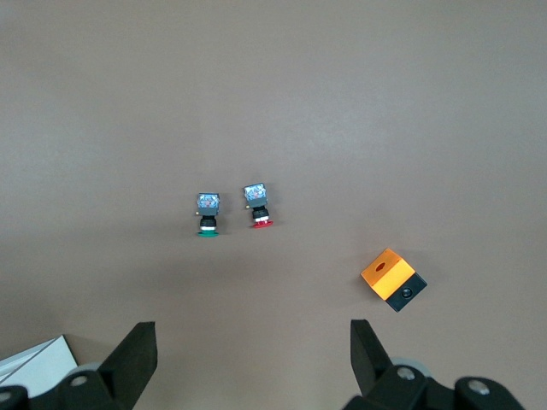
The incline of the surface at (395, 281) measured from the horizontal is 2 degrees.
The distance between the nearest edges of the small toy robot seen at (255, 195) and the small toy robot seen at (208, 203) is 4.6 cm.
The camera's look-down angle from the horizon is 83 degrees.
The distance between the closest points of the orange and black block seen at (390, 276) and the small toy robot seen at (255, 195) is 18.9 cm.
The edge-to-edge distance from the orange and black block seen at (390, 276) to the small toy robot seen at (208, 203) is 27.2 cm.
